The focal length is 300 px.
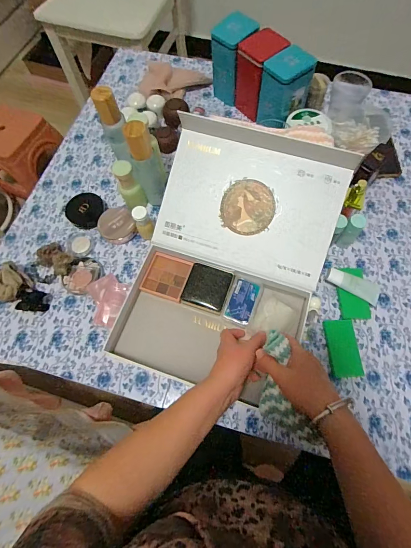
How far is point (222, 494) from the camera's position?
0.351 metres

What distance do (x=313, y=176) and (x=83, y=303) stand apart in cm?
43.8

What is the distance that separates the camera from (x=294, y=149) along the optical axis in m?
0.473

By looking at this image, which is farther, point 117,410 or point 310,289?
point 117,410

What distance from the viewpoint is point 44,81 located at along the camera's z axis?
5.169 ft

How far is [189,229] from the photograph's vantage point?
1.677 feet

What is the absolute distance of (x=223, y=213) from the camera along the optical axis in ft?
1.634

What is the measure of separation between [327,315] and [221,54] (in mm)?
559

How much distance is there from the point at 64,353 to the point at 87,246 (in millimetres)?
193

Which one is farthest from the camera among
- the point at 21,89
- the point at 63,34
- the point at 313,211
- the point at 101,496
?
the point at 21,89

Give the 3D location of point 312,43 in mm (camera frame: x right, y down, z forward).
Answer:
(648, -1399, 1772)

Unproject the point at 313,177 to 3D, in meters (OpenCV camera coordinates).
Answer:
(0.171, -0.153, 0.468)

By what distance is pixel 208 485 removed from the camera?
0.369 meters

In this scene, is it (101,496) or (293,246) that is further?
(293,246)

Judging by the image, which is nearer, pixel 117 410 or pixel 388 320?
pixel 388 320

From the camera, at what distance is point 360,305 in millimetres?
505

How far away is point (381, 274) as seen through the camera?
0.532 meters

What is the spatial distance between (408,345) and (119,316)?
47.2cm

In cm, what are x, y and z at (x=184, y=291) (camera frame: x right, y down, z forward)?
(-3.4, 2.8, 50.8)

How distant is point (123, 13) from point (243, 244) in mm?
1140

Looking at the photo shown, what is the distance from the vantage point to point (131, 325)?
1.664ft

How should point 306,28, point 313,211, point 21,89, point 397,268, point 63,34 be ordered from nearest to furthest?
point 313,211 → point 397,268 → point 63,34 → point 21,89 → point 306,28

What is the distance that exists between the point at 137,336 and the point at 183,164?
294 millimetres
